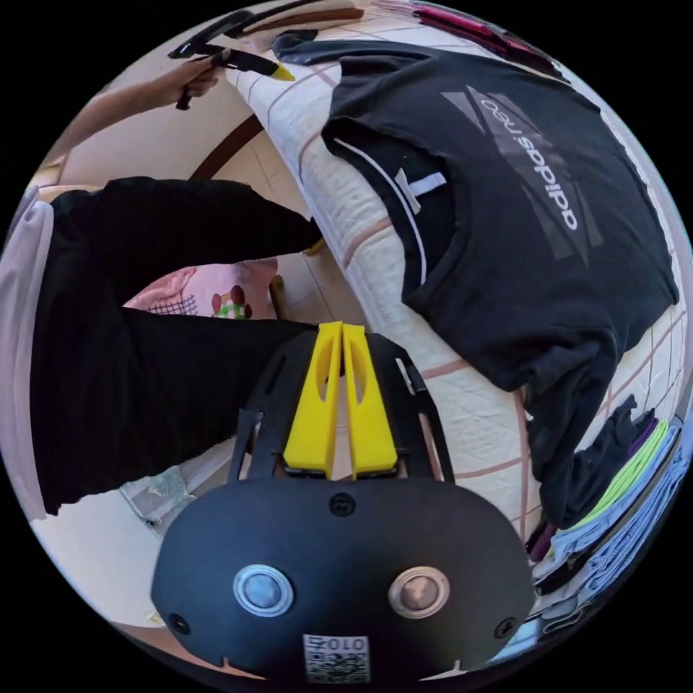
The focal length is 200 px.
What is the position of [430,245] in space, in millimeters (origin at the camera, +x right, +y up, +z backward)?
(77, 98, -161)

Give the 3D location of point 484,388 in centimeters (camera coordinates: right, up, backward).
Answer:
(14.4, -3.8, -18.1)

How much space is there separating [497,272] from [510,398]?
131 millimetres

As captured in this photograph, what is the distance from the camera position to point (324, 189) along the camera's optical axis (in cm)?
18.6

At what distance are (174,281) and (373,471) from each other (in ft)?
2.47

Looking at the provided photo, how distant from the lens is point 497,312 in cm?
15.7

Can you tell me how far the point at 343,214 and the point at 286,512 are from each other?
24.1 centimetres

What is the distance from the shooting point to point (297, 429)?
69 mm

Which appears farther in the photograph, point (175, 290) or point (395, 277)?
point (175, 290)

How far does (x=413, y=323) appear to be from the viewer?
0.647 feet

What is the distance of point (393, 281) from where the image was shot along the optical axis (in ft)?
0.63

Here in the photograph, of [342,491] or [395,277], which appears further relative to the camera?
[395,277]

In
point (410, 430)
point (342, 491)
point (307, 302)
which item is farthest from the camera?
point (307, 302)

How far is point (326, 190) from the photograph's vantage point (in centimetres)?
18.5

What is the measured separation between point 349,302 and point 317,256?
21.0 cm

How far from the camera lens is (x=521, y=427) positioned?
0.17 m

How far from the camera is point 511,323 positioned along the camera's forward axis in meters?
0.15

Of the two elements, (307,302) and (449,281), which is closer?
(449,281)

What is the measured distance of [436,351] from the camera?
194mm

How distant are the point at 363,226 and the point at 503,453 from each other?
12.25 inches

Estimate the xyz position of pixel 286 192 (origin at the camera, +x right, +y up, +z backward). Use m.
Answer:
(-0.247, 0.658, -0.656)

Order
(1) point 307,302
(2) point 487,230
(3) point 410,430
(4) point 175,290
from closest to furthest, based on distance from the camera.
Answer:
(3) point 410,430 < (2) point 487,230 < (4) point 175,290 < (1) point 307,302

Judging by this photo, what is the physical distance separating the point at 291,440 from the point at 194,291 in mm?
661
